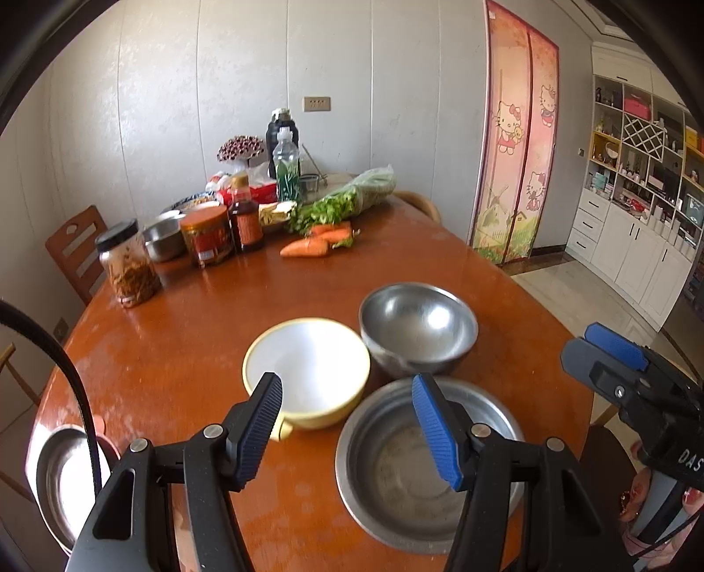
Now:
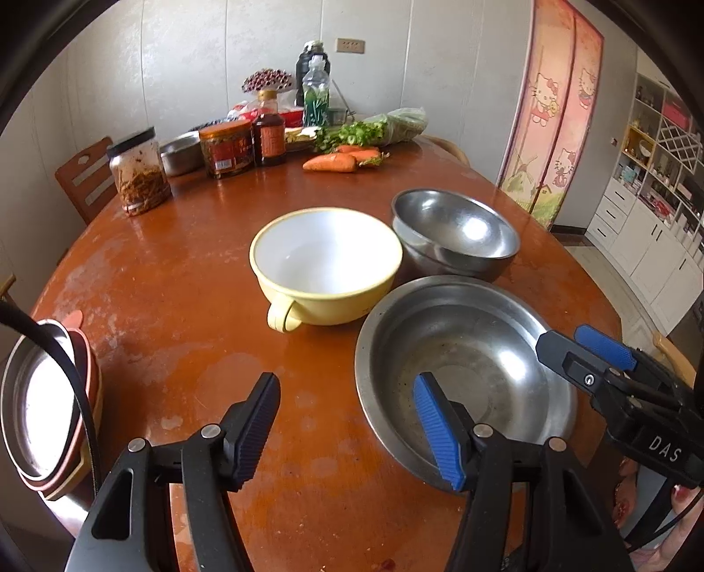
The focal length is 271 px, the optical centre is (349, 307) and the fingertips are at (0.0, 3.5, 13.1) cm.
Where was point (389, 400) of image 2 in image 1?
[367, 486]
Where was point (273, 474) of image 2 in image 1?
[285, 544]
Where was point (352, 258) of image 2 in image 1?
[329, 370]
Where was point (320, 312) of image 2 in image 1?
[306, 424]
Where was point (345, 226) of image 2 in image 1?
[321, 337]
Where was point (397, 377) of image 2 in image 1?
[375, 465]
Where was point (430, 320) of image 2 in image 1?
[399, 415]
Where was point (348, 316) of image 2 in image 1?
[330, 422]
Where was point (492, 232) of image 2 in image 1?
[453, 320]
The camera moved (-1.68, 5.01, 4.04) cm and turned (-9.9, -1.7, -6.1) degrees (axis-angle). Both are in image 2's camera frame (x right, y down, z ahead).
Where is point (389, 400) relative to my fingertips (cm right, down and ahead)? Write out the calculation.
Same point in image 1: (367, 486)
Lens distortion: large, but it has little effect on this depth
Corrected for the turn = (367, 486) rotated by (9.9, 1.7, 6.1) degrees = (358, 427)
Shift in x = 358 - 389 = -31 px
Pixels from centre = 358 - 349 = 9 px
Depth = (focal length * move right - pixels from centre * move ahead) / shift = (271 * (-1.68) - 9 * 4.04) / (-31) = (-455.28 - 36.36) / (-31) = -491.64 / (-31) = 15.9 cm
Right of the camera ~ 2.5 cm
Down from the camera ~ 5.7 cm
From the fingertips = (right, down, depth) - fingertips = (2.5, 5.7, 15.9) - (0.0, 3.5, 13.1) = (2.5, 2.2, 2.8) cm
Would closing now pinch that exact spot? no
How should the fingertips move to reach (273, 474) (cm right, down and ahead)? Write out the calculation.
Same point in image 1: (285, 544)
Lens distortion: too large to triangulate
Estimated depth ~ 13.0 cm
Right of the camera ~ -4.3 cm
Down from the camera ~ 9.6 cm
From the fingertips = (right, down, depth) - fingertips = (-4.3, 9.6, 13.0) - (0.0, 3.5, 13.1) = (-4.3, 6.1, -0.1) cm
Would closing now pinch that exact spot? no
